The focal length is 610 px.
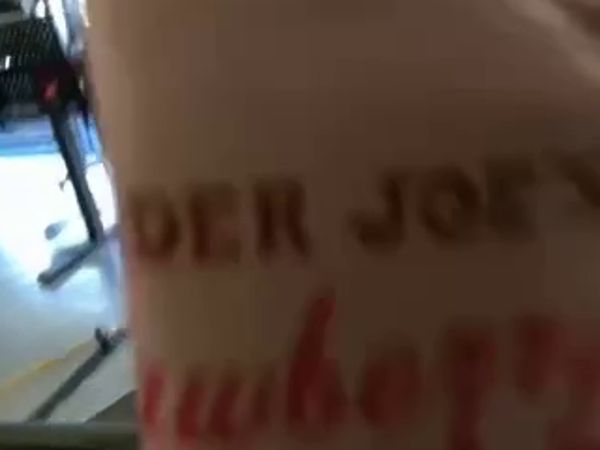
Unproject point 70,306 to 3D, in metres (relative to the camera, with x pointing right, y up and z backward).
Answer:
(-0.942, -0.332, -2.475)

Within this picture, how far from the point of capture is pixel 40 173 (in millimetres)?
3891

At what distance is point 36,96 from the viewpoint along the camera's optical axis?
2193 millimetres

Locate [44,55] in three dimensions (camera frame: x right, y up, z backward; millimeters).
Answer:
(-911, 604, -2094)

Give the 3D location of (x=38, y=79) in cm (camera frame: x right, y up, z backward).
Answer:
(-95.4, 53.0, -215.1)

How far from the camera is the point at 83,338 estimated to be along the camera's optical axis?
2.23m

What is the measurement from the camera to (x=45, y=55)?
2.09 metres

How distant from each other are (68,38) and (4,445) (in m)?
2.29

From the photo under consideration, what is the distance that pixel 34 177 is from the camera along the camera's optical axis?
152.71 inches

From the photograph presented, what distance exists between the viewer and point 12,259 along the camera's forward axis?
117.74 inches

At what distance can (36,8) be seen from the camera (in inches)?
79.38

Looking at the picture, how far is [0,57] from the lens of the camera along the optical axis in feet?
7.08

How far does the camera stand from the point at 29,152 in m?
4.06
